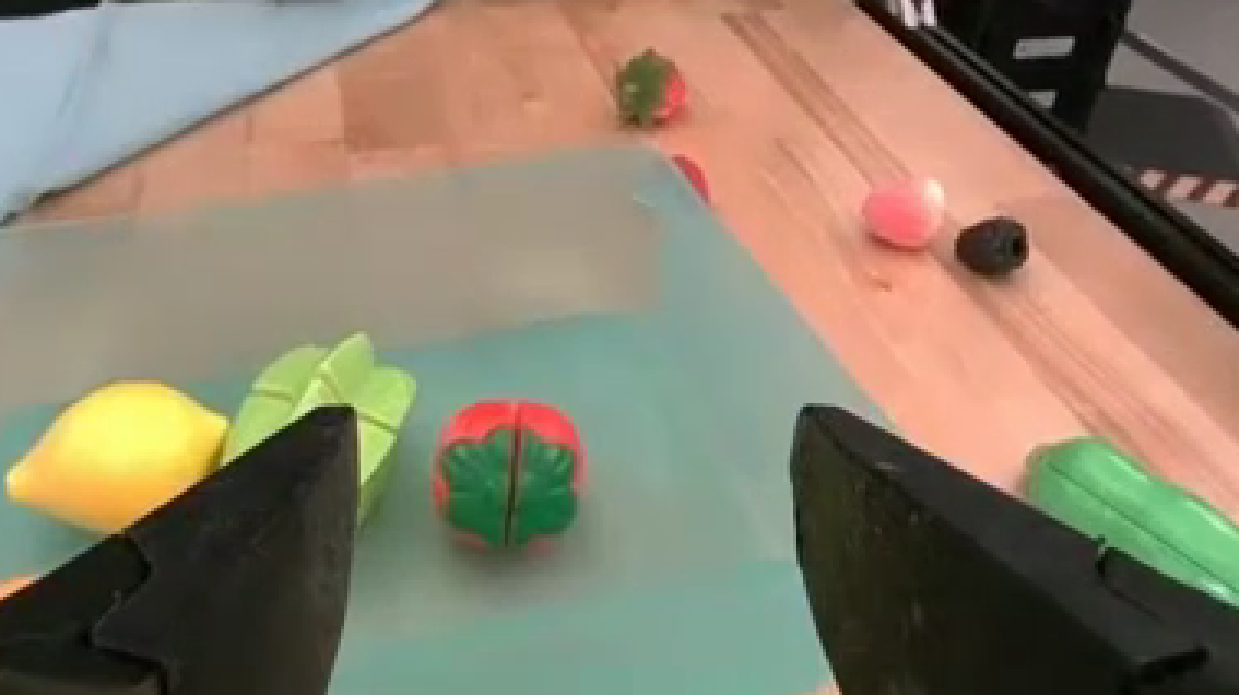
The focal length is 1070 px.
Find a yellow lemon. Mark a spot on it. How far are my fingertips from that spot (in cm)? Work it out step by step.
Where the fingertips would meet: pixel (583, 456), depth ≈ 11.0 cm
Yellow lemon: pixel (129, 444), depth ≈ 29.8 cm
Forward = object depth - fingertip depth = 29.8 - 11.0 = 18.8 cm
Right of the fingertips ≈ -11.0 cm
Down from the fingertips ≈ 3.0 cm
Straight-line distance = √(forward² + right² + down²) = √(18.8² + (-11.0)² + 3.0²) = 22.0 cm
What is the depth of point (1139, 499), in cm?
29.0
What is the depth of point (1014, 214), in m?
0.463
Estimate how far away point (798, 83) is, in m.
0.575
